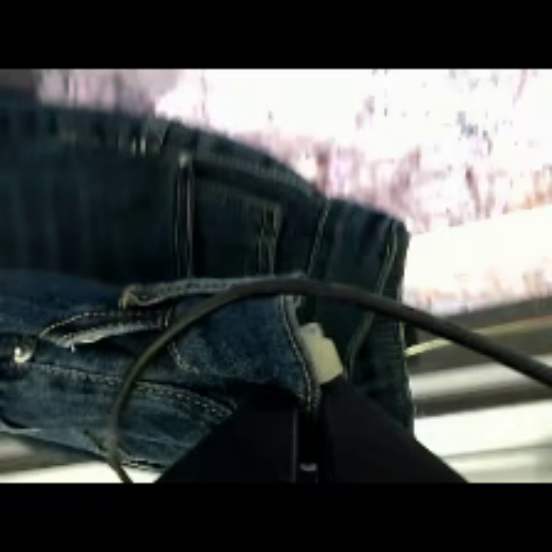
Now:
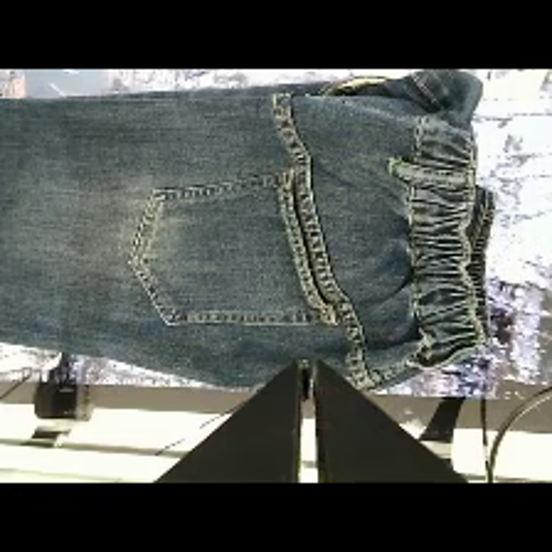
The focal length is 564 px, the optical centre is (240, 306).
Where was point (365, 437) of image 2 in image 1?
on the gripper
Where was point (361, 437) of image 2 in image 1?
on the gripper
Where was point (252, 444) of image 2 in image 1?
on the gripper
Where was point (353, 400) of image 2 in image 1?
on the gripper
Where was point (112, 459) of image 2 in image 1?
out of view
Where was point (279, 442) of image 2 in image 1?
on the gripper
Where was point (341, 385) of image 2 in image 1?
on the gripper
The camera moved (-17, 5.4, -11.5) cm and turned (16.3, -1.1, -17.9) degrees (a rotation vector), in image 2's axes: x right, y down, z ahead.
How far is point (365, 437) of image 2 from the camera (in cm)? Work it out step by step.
Same point in image 1: it moves with the camera, so can't triangulate
Depth by eye ≈ 11.3 cm
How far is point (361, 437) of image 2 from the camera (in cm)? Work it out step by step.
Same point in image 1: it moves with the camera, so can't triangulate
Depth by eye ≈ 11.3 cm
